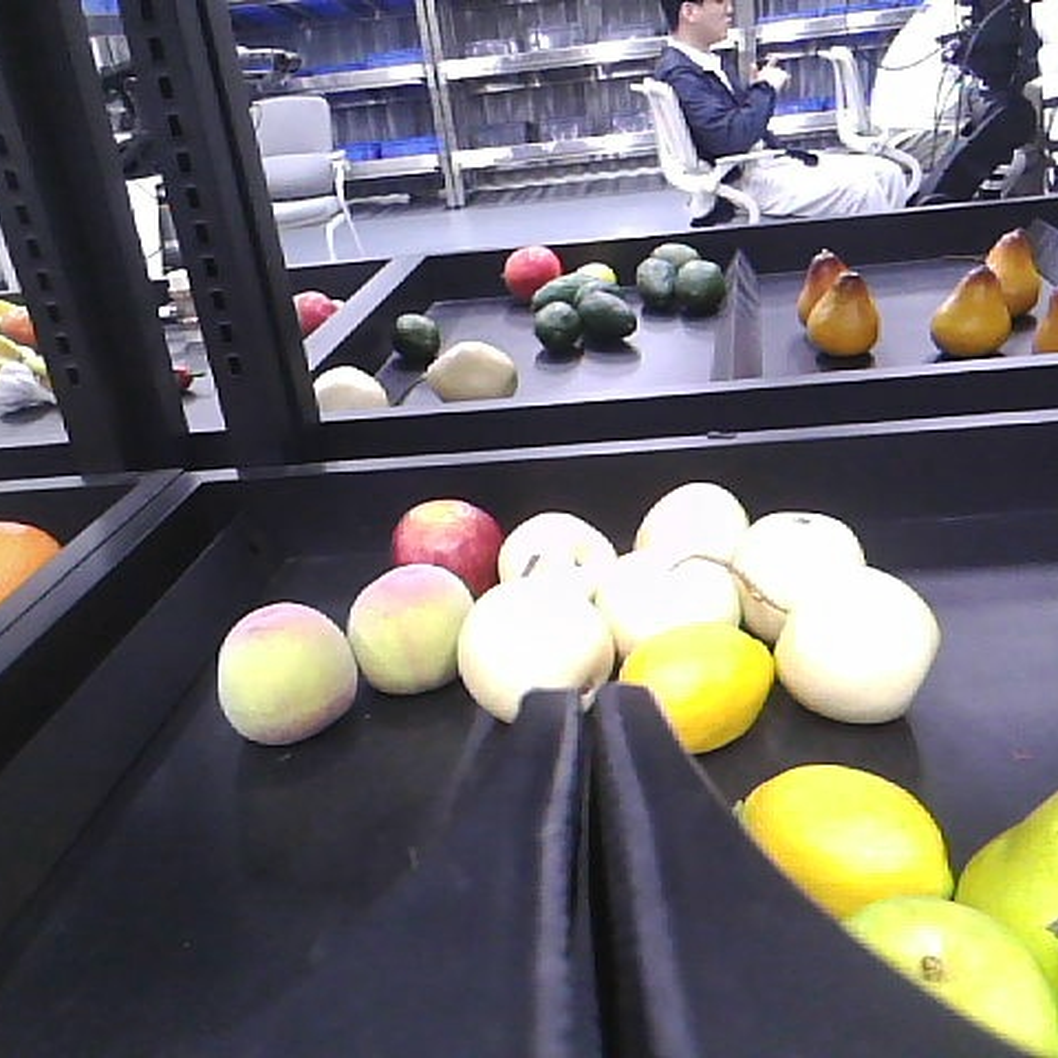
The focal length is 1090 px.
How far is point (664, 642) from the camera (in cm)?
57.0
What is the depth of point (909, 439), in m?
0.771
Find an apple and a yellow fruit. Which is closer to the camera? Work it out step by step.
Apple: pixel (448, 534), depth ≈ 71.0 cm
Yellow fruit: pixel (708, 673), depth ≈ 55.0 cm
Comparison: 55.0 < 71.0
Closer: yellow fruit
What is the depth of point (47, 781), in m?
0.558
